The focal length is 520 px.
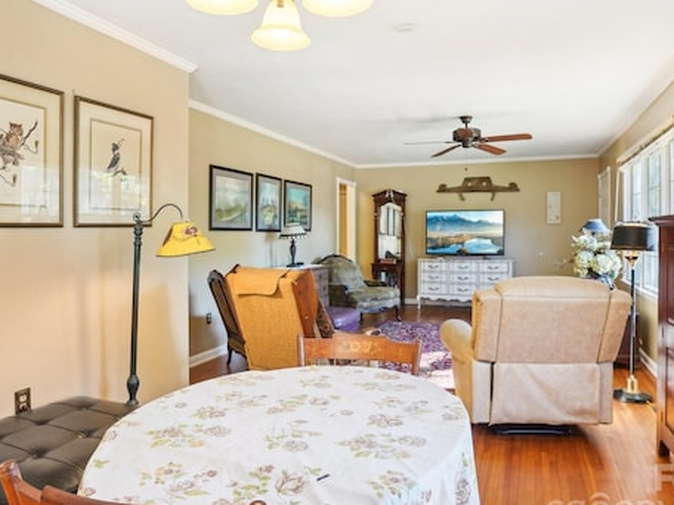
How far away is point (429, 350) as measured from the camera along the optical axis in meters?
5.32

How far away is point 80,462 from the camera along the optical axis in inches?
73.6

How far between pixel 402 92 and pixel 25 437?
11.7ft

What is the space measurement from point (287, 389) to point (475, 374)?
1.81 meters

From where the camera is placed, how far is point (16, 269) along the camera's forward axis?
2481 millimetres

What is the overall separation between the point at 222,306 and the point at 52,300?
1.74 metres

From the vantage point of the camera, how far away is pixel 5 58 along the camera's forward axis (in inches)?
94.1

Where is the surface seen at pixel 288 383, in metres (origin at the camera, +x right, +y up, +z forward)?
(-0.16, -0.42, 1.70)

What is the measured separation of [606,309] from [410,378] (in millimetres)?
1741

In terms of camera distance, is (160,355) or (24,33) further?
(160,355)

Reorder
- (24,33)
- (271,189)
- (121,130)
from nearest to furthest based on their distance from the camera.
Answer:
(24,33)
(121,130)
(271,189)

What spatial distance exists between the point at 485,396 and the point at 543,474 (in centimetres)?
55

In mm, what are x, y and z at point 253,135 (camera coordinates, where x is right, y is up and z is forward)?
(-935, 1317, 5727)

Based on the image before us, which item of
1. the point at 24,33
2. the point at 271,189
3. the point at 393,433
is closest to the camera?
the point at 393,433

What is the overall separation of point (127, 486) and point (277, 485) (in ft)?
0.99

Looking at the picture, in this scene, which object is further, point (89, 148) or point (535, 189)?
point (535, 189)

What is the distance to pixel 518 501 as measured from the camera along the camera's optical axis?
2.42m

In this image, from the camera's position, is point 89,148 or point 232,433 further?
point 89,148

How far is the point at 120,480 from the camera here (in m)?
1.07

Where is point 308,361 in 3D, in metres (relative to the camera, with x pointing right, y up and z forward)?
(-0.12, -0.43, 2.08)

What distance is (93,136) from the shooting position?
9.35 feet

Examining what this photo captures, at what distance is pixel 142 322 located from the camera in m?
3.23

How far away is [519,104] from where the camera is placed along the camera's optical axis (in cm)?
473
